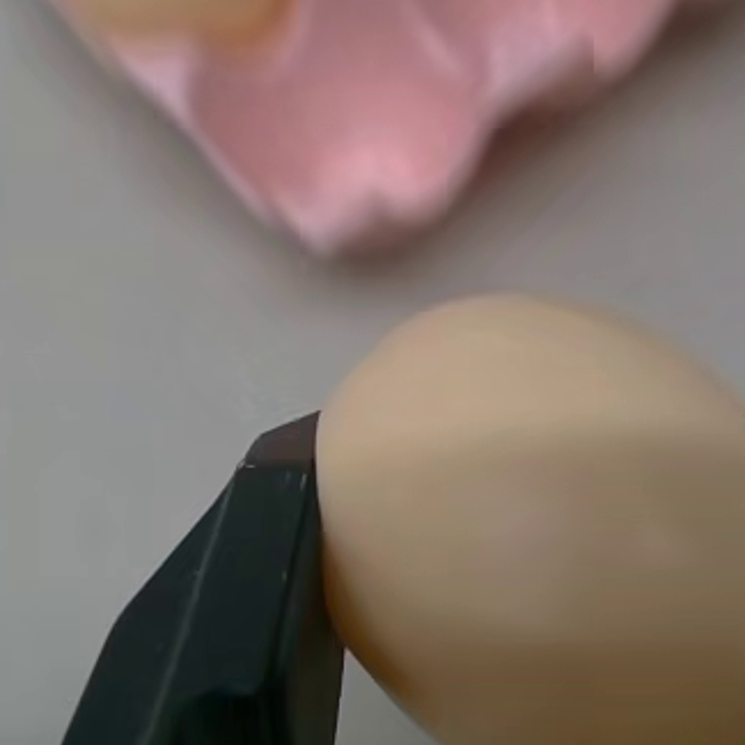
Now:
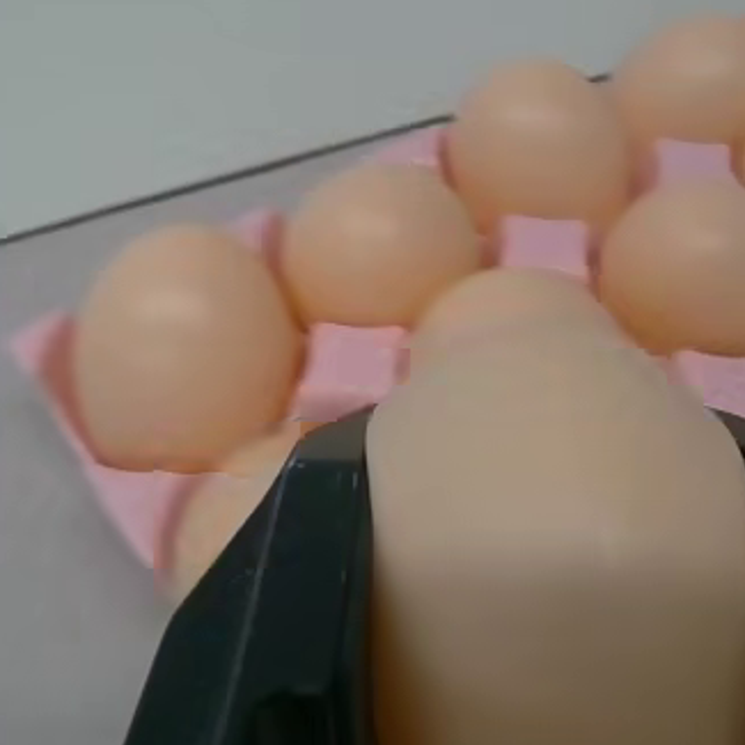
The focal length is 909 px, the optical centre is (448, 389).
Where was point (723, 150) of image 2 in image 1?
out of view
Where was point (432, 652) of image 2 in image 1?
moved
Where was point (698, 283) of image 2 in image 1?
out of view
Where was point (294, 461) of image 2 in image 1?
on the gripper
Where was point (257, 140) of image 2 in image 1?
out of view
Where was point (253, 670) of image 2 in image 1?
on the gripper
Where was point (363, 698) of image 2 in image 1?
on the gripper
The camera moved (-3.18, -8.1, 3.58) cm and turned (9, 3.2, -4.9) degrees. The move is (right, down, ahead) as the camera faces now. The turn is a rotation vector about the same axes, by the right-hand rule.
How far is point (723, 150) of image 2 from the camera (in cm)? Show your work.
In image 1: out of view, so can't triangulate
Depth ≈ 19.9 cm
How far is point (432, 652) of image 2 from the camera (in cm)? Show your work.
In image 1: it moved, so can't triangulate
Depth ≈ 7.0 cm
